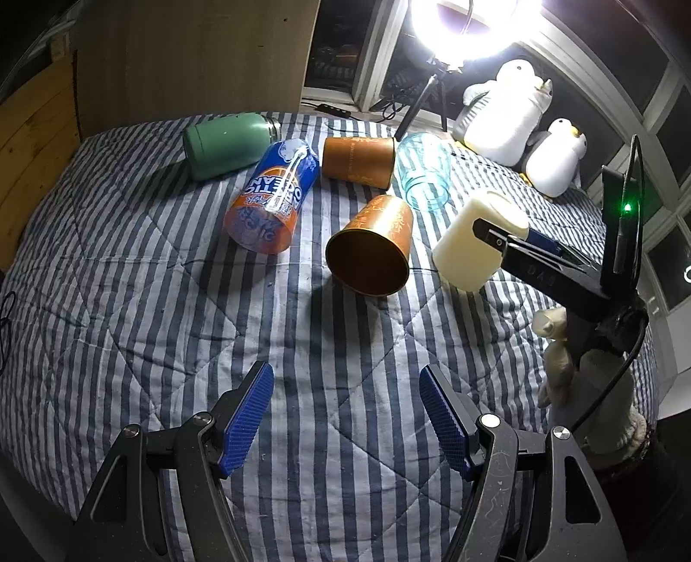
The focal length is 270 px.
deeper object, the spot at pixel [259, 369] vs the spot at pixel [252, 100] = spot at pixel [252, 100]
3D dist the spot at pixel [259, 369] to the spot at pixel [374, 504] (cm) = 16
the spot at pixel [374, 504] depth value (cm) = 16
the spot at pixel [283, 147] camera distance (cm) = 24
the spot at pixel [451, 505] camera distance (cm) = 17
